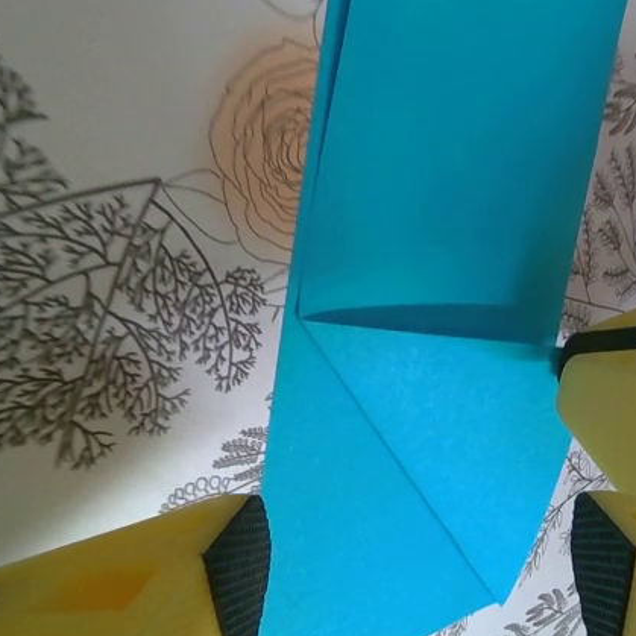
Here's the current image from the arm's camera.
Q1. Distance of the teal-blue paper seen at column 419, row 437 from the gripper fingertips in mm?
A1. 55 mm

